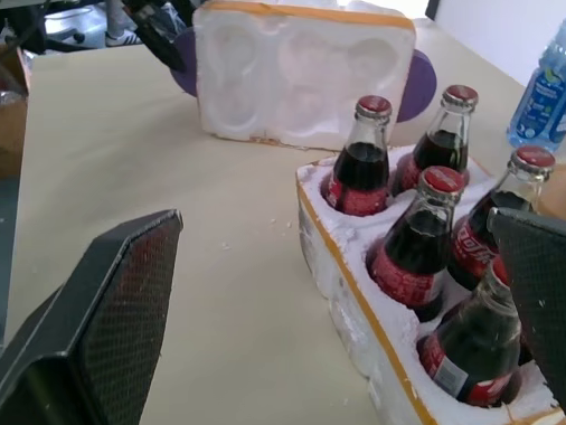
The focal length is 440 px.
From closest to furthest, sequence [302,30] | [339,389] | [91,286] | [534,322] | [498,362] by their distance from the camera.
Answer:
1. [91,286]
2. [534,322]
3. [498,362]
4. [339,389]
5. [302,30]

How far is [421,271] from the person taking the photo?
1.029 feet

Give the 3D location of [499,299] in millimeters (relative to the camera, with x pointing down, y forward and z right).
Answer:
(48, 245, 120)

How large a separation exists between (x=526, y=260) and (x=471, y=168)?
0.379 metres

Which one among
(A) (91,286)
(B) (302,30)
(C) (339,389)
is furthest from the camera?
(B) (302,30)

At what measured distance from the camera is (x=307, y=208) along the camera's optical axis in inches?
15.63

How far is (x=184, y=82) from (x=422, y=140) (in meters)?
0.326

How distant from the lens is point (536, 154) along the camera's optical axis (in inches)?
12.16

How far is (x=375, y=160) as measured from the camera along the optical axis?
365 mm

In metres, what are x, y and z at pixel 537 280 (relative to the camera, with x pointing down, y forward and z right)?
(0.013, 0.085, 0.049)

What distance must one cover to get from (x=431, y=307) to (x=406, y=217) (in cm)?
7.7

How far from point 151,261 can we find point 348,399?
1.052 feet

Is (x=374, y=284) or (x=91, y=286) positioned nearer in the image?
(x=91, y=286)

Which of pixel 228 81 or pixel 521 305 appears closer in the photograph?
pixel 521 305

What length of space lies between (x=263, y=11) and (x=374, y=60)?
0.459 ft

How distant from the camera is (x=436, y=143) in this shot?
38.6 cm

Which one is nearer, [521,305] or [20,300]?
[521,305]

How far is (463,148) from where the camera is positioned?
1.283 feet

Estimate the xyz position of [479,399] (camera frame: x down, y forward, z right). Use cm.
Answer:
(11.6, 27.6, 12.2)

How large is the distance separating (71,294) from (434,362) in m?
0.271

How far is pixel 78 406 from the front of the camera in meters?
0.061

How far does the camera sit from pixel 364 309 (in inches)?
12.83

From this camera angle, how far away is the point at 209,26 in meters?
0.485
